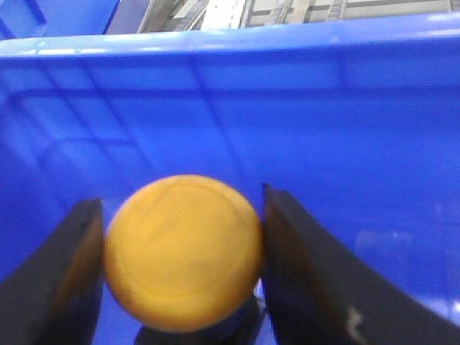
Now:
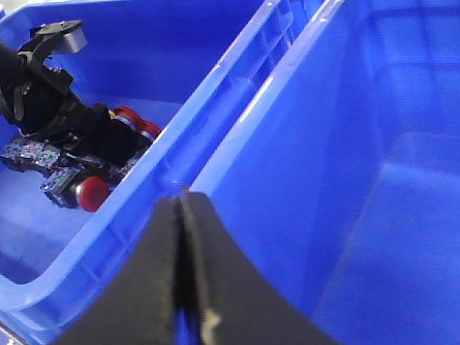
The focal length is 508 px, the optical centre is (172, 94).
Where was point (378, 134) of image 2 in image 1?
[65, 217]
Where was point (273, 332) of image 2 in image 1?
on the gripper
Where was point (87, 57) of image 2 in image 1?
out of view
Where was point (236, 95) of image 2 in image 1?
out of view
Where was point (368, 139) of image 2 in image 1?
[48, 232]
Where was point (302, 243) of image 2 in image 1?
out of view
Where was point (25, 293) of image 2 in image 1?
out of view
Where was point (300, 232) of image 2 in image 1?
out of view
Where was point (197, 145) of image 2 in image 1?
out of view
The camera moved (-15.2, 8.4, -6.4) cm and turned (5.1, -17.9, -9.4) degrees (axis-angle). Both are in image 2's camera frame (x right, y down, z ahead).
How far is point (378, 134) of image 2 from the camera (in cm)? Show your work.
Same point in image 1: (65, 217)
Lens distortion: small
With the camera's turn undone = (65, 217) rotated by (-5.1, 17.9, 9.4) degrees = (202, 256)
Parallax in x = 202 - 378 = -176 px
Pixels from centre = 202 - 172 = 30 px
Depth = (focal length · move right - pixels from centre · move ahead) / parallax = (508 · (-15.2) - 30 · (-6.4)) / (-176) = (-7721.6 - (-192)) / (-176) = -7529.6 / (-176) = 42.8 cm
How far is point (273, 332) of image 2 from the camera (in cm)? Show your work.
Same point in image 1: it moves with the camera, so can't triangulate
Estimated depth ≈ 6.5 cm
